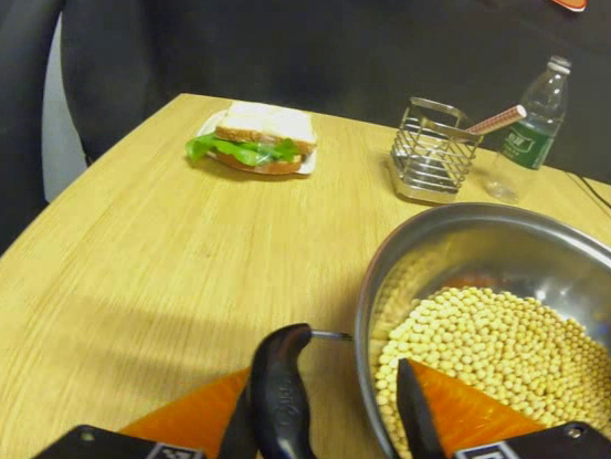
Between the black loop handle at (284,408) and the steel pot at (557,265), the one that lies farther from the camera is the steel pot.
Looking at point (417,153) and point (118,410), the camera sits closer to point (118,410).
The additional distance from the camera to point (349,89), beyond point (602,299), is 41.4 centimeters.
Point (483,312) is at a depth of 23.1 centimeters.
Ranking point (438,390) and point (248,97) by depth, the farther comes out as point (248,97).
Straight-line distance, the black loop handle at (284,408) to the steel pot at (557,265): 25.3 centimeters.
